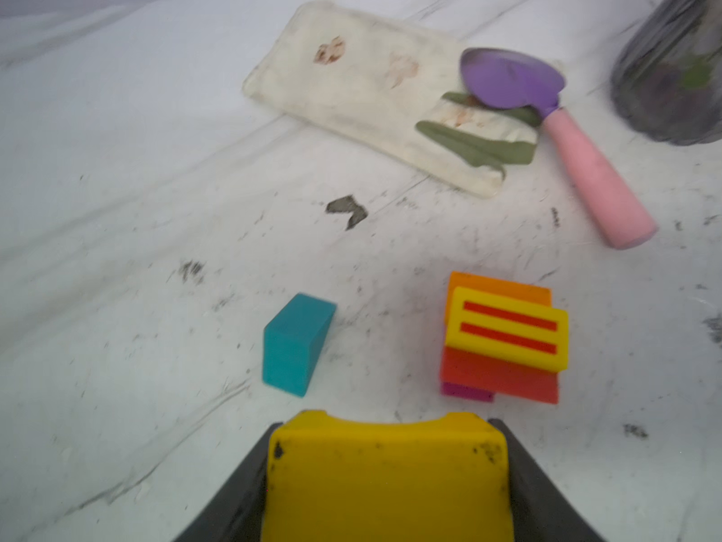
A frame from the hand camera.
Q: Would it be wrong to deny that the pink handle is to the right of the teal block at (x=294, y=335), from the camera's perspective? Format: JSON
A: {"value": "yes"}
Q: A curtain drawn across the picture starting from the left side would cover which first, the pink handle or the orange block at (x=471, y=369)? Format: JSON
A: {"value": "the orange block"}
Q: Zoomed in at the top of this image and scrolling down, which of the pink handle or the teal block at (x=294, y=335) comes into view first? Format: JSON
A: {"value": "the pink handle"}
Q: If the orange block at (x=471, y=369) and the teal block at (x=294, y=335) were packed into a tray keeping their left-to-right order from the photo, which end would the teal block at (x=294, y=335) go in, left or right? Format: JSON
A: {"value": "left"}
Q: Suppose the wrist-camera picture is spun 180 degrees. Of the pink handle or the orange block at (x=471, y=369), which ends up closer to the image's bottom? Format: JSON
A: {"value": "the pink handle"}
